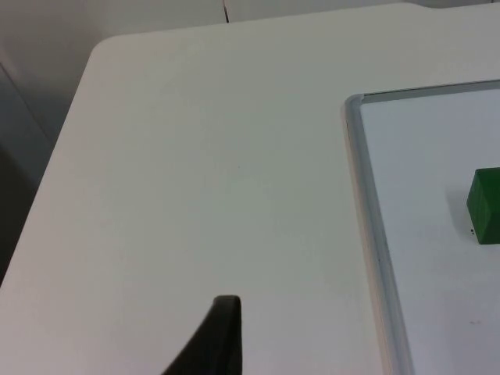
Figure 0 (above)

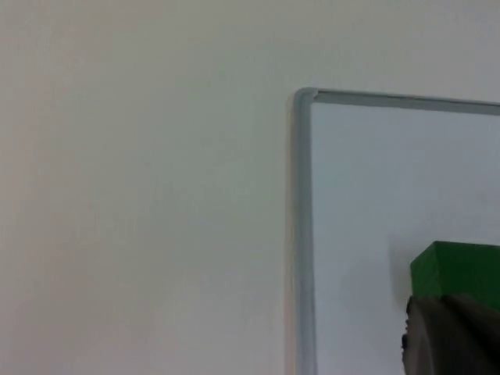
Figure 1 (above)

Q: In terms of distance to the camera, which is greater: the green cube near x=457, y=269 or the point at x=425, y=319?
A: The green cube near x=457, y=269 sits farther back.
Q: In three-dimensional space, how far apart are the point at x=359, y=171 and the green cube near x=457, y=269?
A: Somewhere around 13.6 cm.
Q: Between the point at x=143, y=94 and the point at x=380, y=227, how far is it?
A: The distance is about 25.1 cm.
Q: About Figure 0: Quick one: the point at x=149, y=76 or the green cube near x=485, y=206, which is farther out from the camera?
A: The point at x=149, y=76, I'd say.
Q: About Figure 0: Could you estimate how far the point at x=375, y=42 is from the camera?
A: It's 66.5 cm away.
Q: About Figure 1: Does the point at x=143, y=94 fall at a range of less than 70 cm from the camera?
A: Yes
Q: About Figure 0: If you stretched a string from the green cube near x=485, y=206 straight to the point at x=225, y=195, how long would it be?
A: It comes to 25.0 cm.
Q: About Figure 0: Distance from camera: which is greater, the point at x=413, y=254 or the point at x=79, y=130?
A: The point at x=79, y=130 is further away.
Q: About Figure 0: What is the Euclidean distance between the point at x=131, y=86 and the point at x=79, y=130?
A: Somewhere around 9.9 cm.
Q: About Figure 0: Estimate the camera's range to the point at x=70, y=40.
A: Its depth is about 77.3 cm.
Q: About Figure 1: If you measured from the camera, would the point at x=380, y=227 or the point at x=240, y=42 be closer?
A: Going with the point at x=380, y=227.
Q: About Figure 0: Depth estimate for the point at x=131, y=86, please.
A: The point at x=131, y=86 sits about 66.7 cm away.
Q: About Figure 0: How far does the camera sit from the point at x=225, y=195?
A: Around 51.3 cm.
